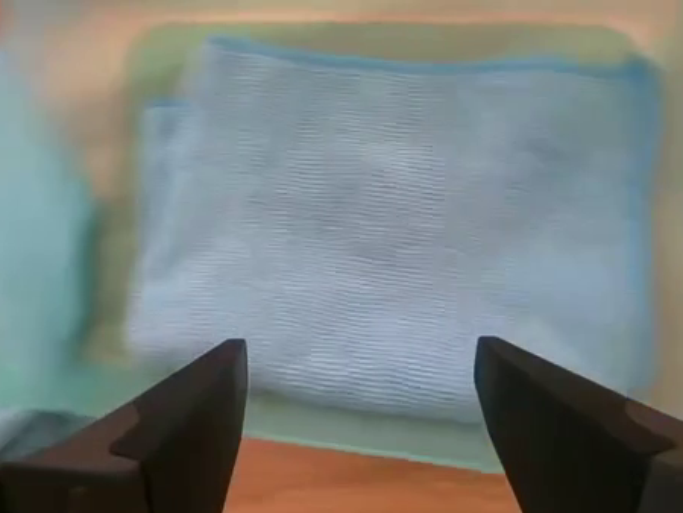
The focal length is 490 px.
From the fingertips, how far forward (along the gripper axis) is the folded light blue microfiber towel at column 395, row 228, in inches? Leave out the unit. 4.4
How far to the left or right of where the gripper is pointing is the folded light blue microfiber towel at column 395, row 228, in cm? right 2.3
